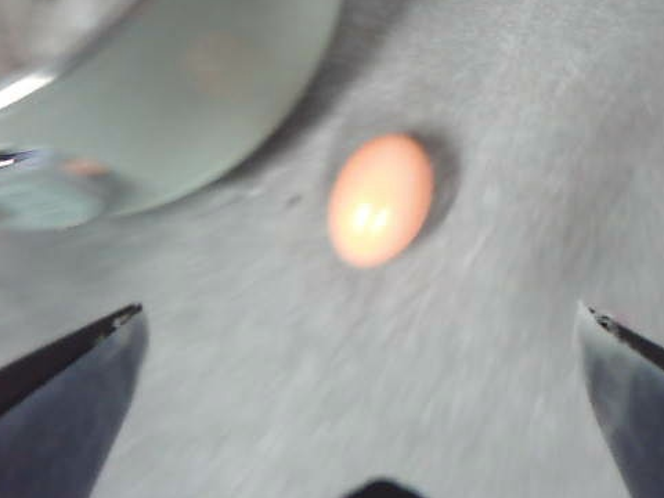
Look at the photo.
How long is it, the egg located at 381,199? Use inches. 2.4 in
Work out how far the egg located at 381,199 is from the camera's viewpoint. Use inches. 10.3 in
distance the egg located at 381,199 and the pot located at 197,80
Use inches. 3.4 in
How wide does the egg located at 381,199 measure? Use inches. 1.7 in
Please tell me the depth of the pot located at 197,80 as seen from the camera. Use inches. 9.0 in
